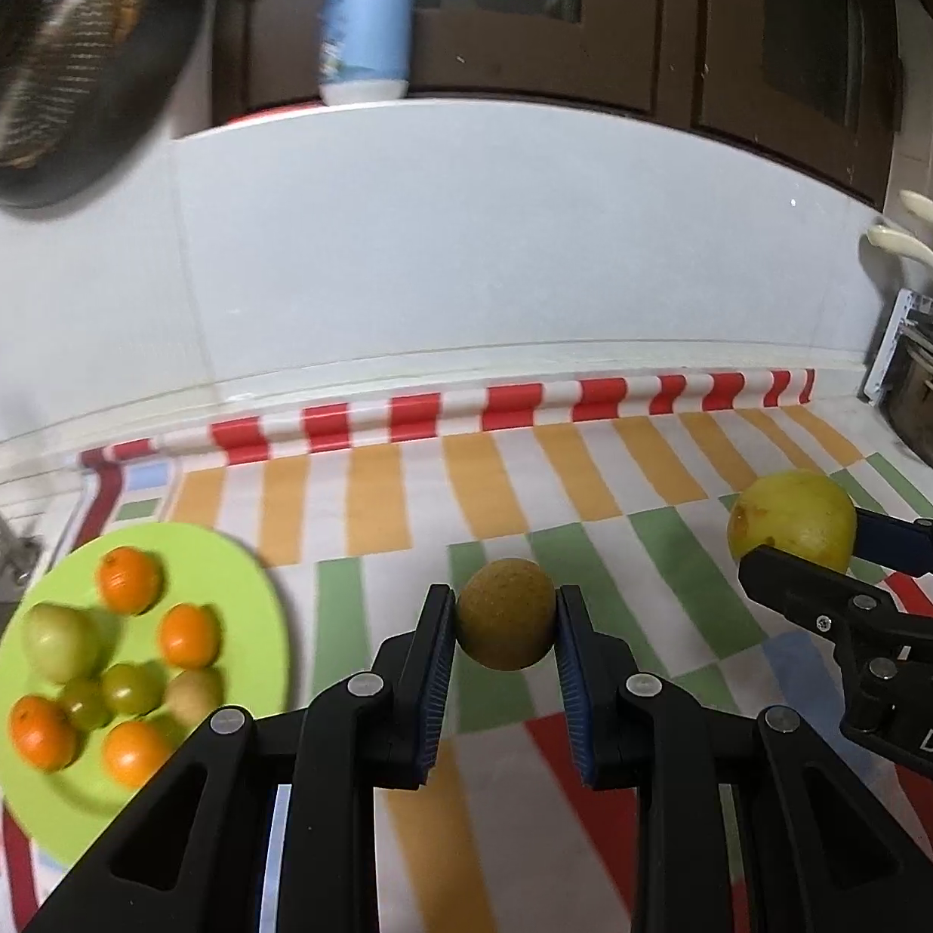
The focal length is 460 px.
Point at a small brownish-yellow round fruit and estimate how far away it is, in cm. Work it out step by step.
Pixel: (506, 602)
Opposite edges: (458, 613), (554, 615)
Size in the image = sqrt((554 - 458)**2 + (615 - 613)**2) = 96 px
True size ~ 2.3 cm
Distance = focal length * true size / size in the image = 460 * 2.3 / 96 = 11.0 cm
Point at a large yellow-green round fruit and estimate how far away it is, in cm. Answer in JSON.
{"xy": [795, 510], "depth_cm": 13.2}
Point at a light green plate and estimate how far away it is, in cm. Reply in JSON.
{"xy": [254, 633], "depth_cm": 19.6}
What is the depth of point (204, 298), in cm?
25.5
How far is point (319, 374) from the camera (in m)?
0.319
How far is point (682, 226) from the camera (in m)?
0.311
